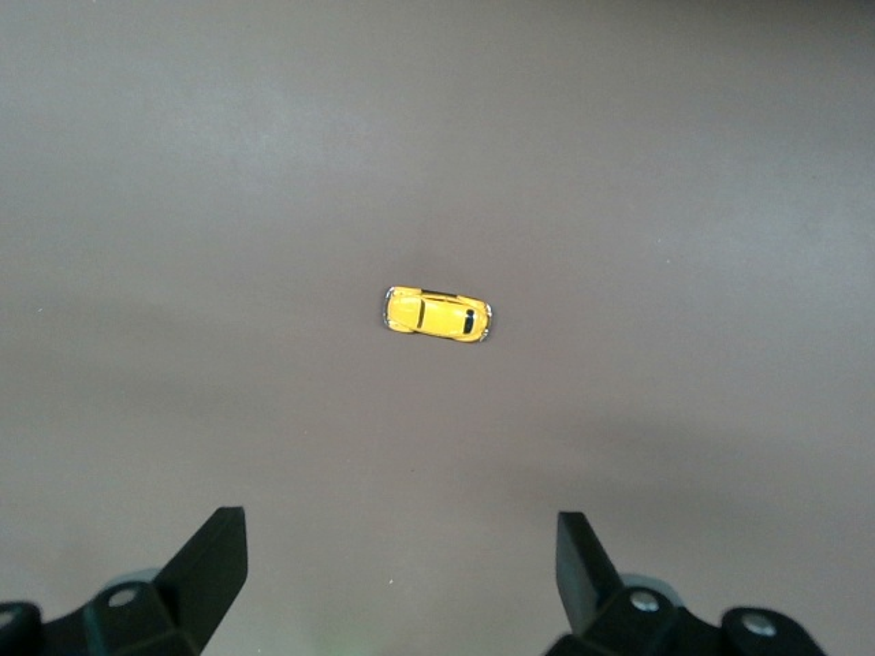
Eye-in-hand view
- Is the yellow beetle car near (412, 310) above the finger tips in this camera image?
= yes
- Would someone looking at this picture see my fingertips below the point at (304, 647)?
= no
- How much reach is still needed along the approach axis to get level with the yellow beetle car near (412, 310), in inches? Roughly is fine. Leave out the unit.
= 15
